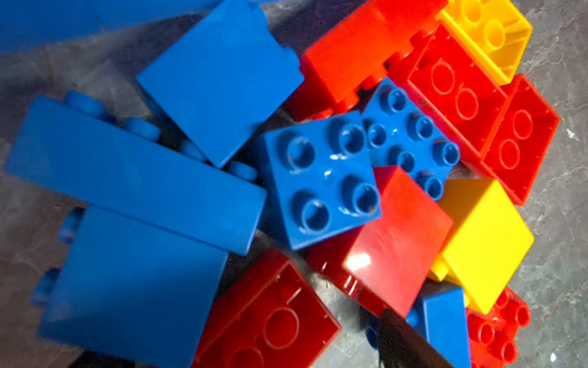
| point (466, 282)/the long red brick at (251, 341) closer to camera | long red brick at (251, 341) |
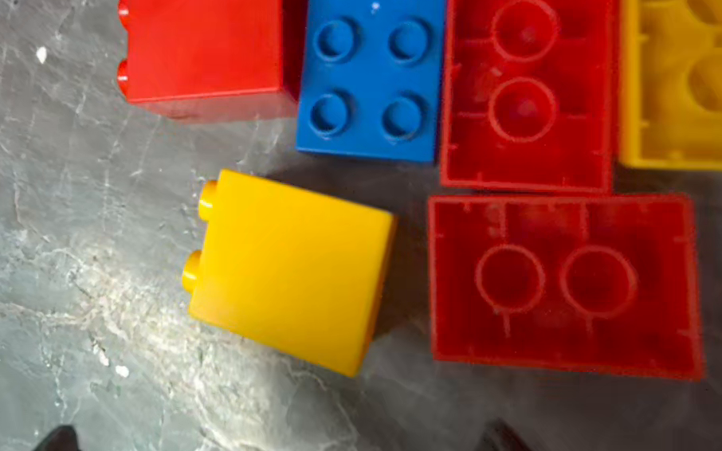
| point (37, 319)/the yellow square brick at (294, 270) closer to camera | yellow square brick at (294, 270) |
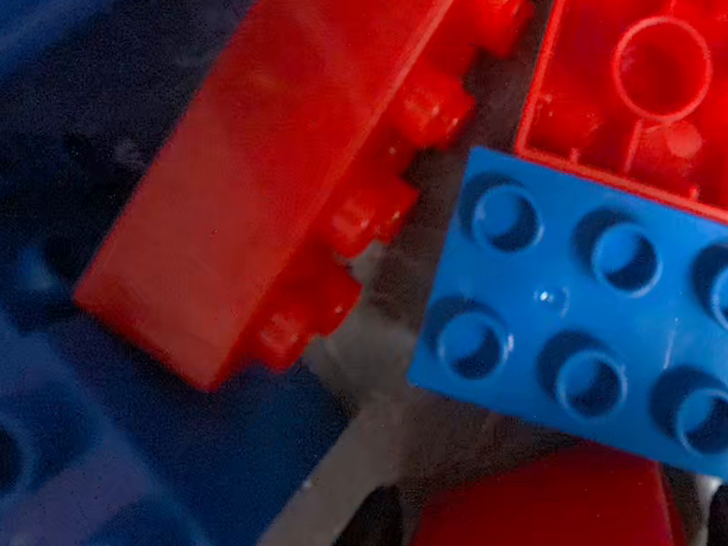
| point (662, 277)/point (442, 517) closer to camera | point (662, 277) |
